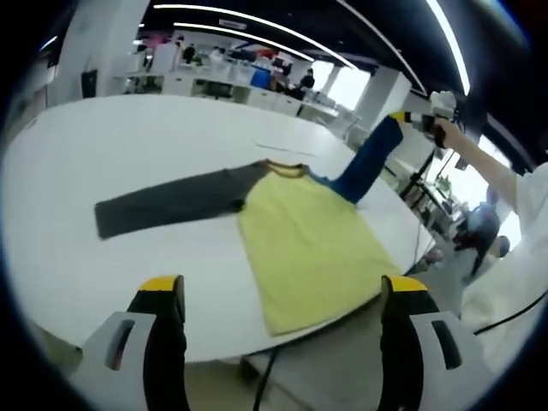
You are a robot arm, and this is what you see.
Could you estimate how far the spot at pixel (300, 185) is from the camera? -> 20.3 in
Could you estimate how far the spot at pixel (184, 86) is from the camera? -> 66.7 in
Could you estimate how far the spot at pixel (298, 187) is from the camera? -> 19.9 in
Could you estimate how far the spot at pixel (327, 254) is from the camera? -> 13.9 in
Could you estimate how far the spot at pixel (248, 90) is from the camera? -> 84.5 in
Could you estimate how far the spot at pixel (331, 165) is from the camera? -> 29.5 in
